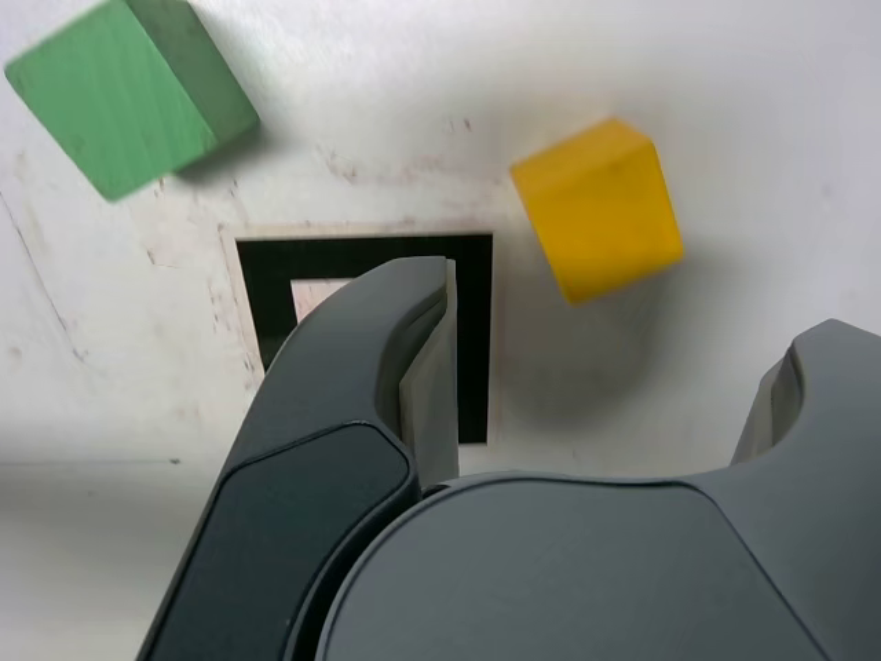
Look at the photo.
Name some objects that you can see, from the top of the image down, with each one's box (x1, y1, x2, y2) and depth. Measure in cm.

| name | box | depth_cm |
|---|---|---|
| green wooden cube | [6, 0, 259, 200] | 14.1 |
| yellow cube | [511, 118, 683, 303] | 16.0 |
| black square marker | [237, 234, 493, 443] | 21.1 |

